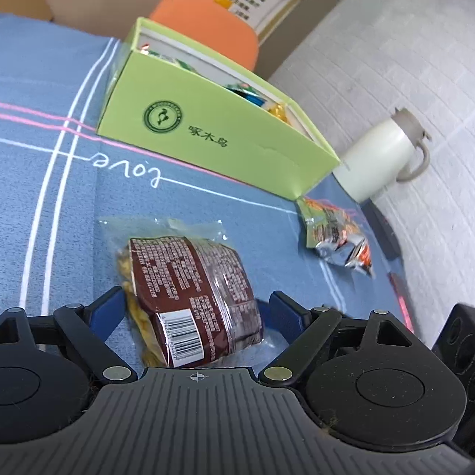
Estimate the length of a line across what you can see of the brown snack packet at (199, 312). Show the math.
Physical size ≈ 7.5 cm
Endpoints: (169, 235), (218, 358)
Apparent size = √((218 − 169)² + (358 − 235)²) = 132 px
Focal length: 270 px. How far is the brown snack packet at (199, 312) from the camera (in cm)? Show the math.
Distance = focal length × physical size / apparent size = 270 × 7.5 / 132 = 15.3 cm
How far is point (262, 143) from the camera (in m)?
0.277
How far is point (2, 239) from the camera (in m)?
0.135
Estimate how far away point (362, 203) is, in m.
0.605
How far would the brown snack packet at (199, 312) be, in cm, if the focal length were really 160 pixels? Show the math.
Distance = focal length × physical size / apparent size = 160 × 7.5 / 132 = 9.1 cm
